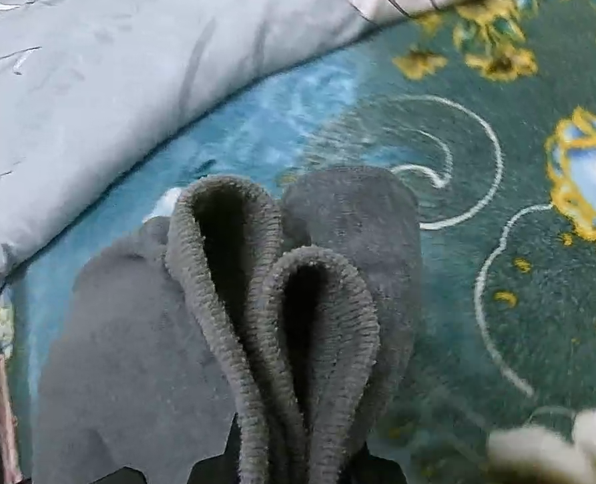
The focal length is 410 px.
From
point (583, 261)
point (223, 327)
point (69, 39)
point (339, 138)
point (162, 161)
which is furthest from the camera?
point (69, 39)

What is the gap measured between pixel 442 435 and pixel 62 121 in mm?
483

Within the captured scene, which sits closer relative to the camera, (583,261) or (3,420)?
(583,261)

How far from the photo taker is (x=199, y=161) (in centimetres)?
33.3

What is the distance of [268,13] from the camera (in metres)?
0.278

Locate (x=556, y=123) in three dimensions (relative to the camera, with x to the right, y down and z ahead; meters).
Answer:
(0.144, -0.074, 0.192)

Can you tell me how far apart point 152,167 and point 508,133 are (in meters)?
0.303

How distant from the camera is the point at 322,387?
87mm

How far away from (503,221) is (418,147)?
68 mm

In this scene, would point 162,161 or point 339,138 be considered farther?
point 162,161

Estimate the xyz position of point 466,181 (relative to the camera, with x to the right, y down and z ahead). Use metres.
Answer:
(0.094, -0.037, 0.216)

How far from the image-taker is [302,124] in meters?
0.284

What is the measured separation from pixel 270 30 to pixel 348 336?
0.270m

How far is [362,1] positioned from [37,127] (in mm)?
431

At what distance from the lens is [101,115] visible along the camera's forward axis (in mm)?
362

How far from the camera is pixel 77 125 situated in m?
0.386

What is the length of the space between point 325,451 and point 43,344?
506 mm

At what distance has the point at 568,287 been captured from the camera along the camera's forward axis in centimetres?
17.3

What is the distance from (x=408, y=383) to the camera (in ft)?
0.674

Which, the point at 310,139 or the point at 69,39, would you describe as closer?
the point at 310,139

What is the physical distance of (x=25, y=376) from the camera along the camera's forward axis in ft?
1.561

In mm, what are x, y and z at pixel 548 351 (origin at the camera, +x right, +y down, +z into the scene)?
(125, 49, 171)

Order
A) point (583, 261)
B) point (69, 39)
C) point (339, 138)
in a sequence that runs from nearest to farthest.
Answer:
1. point (583, 261)
2. point (339, 138)
3. point (69, 39)
